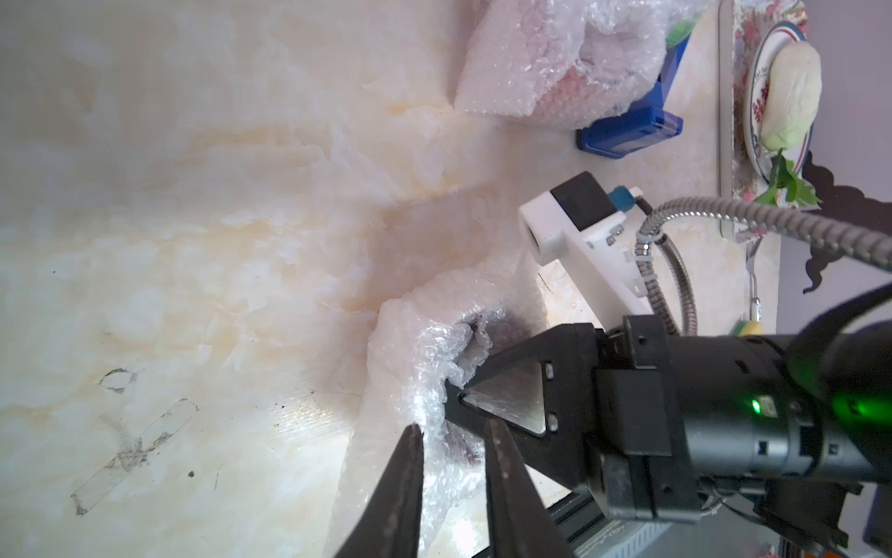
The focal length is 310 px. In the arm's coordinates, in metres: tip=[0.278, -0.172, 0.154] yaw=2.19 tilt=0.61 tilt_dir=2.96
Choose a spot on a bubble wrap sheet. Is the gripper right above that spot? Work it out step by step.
Bubble wrap sheet: pixel (475, 310)
Going straight down, the gripper lands at: (384, 367)
Offset right in the image ≈ 0.045 m
Offset up in the image ≈ 0.027 m
Image right, in the arm's axes = (cos(yaw), sin(yaw)) = (cos(2.19), sin(2.19)) = (-0.580, 0.814)
Image up, in the arm's axes = (-sin(yaw), cos(yaw)) = (-0.814, -0.580)
Move = offset right * image right + offset up * image up = 0.045 * (-0.580, 0.814) + 0.027 * (-0.814, -0.580) = (-0.048, 0.021) m
Goal = tip + move = (0.278, -0.172) + (-0.048, 0.021) = (0.230, -0.151) m
Length of the move = sqrt((-0.048)^2 + 0.021^2) = 0.052 m
Lined up (within 0.02 m)? 0.052 >= 0.02, so no
